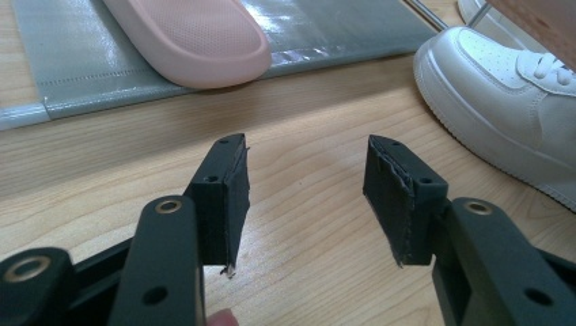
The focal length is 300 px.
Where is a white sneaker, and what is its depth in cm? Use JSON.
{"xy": [499, 90], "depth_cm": 24.3}
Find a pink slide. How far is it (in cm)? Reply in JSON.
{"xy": [199, 37], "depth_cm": 19.2}
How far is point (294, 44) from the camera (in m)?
0.28
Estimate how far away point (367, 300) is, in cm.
16.5
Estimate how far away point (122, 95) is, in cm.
18.9
